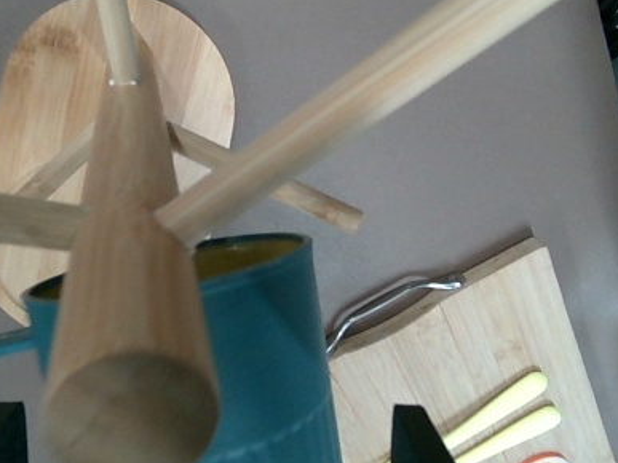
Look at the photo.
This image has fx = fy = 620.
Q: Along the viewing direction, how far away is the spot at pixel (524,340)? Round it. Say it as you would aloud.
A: nineteen inches
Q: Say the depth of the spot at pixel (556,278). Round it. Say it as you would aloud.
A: nineteen inches
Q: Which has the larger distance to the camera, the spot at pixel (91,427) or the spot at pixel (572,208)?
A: the spot at pixel (572,208)
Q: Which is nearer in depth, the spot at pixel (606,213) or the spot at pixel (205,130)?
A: the spot at pixel (205,130)
